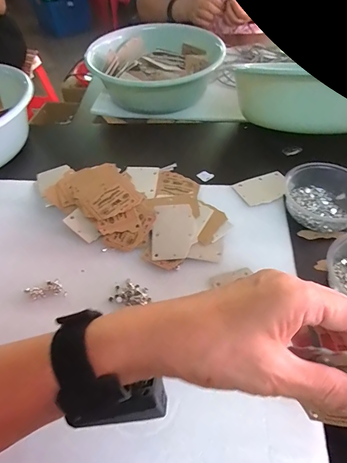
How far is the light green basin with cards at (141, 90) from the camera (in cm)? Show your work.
Endpoints: (84, 56), (225, 56)
Physical size: about 33.0 cm
Size in the image = 225 - 84 = 141 px
Focal length: about 320 px
Depth = focal length * physical size / size in the image = 320 * 33.0 / 141 = 74.9 cm
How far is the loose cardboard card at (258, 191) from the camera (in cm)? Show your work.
Endpoints: (236, 193), (285, 178)
Physical size: about 7.7 cm
Size in the image = sqrt((285 - 236)^2 + (193 - 178)^2) = 51 px
Depth = focal length * physical size / size in the image = 320 * 7.7 / 51 = 48.3 cm
